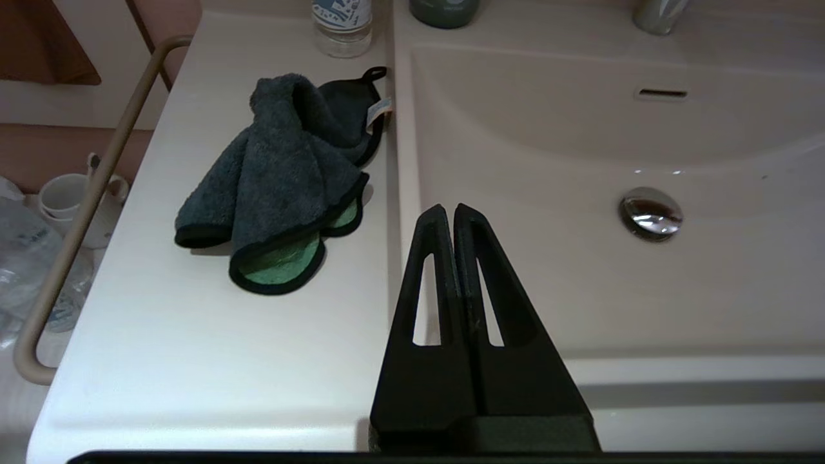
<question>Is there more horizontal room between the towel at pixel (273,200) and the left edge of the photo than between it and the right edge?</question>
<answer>no</answer>
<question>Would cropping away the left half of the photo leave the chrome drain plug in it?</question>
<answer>yes</answer>
